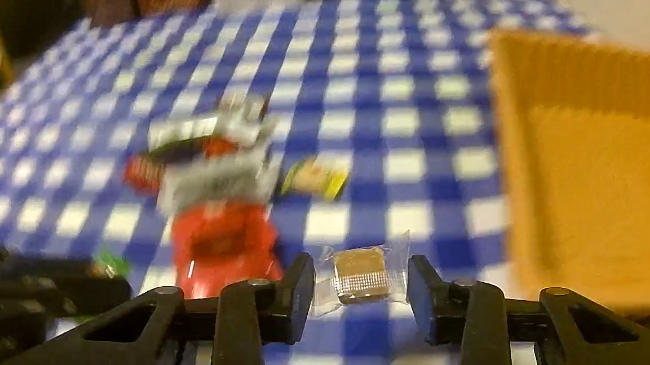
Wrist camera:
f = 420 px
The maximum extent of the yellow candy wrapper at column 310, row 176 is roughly 4.6 cm.
